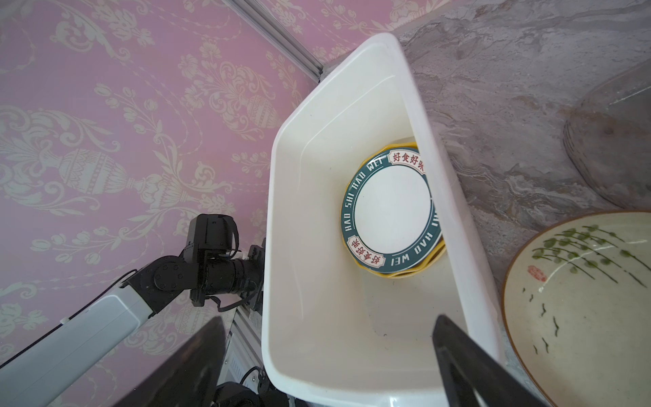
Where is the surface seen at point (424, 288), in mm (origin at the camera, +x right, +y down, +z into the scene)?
(135, 118, 319)

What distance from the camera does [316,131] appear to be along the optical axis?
0.379 metres

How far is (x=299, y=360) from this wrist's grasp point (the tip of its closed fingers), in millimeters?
190

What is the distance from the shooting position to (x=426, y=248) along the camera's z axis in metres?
0.291

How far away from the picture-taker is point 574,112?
25.1 cm

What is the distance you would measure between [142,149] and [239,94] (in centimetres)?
26.2

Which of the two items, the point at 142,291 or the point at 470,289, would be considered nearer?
the point at 470,289

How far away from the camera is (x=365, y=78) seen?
0.305m

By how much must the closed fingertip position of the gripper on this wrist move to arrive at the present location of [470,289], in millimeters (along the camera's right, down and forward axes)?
(84, -1, 38)

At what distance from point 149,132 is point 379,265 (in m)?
0.547

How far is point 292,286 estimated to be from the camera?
12.23 inches

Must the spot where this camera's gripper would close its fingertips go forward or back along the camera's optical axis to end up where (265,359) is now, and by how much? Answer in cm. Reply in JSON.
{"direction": "forward", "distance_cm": 14.4}

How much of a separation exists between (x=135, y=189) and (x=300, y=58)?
1.814ft

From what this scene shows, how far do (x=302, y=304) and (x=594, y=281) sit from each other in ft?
0.991

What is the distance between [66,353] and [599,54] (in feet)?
2.206

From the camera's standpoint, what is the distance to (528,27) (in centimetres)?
31.8

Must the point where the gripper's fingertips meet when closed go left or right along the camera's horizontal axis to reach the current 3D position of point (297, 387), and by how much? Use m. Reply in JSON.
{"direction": "left", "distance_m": 0.026}

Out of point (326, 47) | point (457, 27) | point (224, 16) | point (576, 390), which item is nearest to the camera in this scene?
point (576, 390)

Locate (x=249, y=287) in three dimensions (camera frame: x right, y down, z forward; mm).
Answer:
(-147, 155, 427)

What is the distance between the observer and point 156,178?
1.707 feet

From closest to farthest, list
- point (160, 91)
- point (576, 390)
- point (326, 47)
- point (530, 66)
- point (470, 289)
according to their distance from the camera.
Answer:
point (470, 289) < point (576, 390) < point (530, 66) < point (160, 91) < point (326, 47)

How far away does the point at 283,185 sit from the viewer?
36.7cm

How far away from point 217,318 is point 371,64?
0.973 ft

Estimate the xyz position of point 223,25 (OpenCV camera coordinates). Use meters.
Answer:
(-0.262, -0.407, 0.575)

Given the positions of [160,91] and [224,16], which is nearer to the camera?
[160,91]

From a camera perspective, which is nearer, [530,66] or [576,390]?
[576,390]

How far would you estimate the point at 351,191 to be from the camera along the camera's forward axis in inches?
16.12
